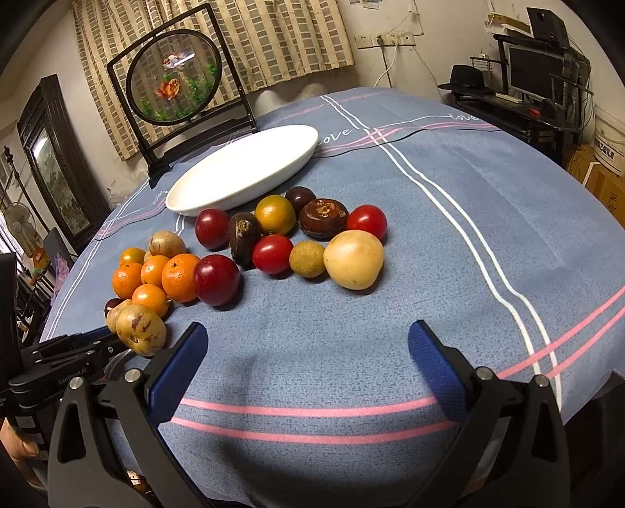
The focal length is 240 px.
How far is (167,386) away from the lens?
0.065 m

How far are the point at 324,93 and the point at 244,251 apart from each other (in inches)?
48.12

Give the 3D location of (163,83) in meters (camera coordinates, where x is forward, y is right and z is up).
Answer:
(0.449, -0.406, 0.479)

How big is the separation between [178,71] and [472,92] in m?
1.189

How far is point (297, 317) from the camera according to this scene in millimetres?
152

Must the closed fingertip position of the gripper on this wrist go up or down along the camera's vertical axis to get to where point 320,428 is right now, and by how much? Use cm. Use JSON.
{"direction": "down", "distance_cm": 4.4}

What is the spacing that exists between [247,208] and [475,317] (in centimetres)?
25.1

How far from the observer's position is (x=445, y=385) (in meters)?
0.068

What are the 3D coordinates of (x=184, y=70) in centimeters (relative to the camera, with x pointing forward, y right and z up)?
(44.3, -33.8, 50.2)

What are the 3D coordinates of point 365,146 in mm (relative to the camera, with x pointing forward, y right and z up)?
(308, 78, 154)

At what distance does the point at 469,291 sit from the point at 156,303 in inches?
9.40

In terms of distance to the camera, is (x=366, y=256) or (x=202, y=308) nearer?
(x=366, y=256)

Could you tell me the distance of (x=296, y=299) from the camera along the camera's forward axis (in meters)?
0.165

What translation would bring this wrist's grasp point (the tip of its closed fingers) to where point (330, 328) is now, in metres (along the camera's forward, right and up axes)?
(0.010, 0.011, -0.007)

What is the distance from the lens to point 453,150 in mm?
245

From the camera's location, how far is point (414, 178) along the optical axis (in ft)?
0.750

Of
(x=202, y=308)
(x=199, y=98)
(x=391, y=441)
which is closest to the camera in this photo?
(x=391, y=441)

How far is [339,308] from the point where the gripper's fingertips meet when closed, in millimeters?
28

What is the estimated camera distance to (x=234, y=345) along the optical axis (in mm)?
147

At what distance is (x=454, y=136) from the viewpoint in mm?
262

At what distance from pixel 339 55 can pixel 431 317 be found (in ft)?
3.951

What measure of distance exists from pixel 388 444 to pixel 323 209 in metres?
0.173

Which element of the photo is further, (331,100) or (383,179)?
(331,100)

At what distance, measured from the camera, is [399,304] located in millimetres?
137

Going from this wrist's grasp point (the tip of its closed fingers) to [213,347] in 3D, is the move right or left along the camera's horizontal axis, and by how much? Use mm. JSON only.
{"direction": "left", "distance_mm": 68}

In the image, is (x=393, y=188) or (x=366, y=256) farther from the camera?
(x=393, y=188)

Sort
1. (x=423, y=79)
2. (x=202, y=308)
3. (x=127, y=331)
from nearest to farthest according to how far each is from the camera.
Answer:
(x=127, y=331), (x=202, y=308), (x=423, y=79)
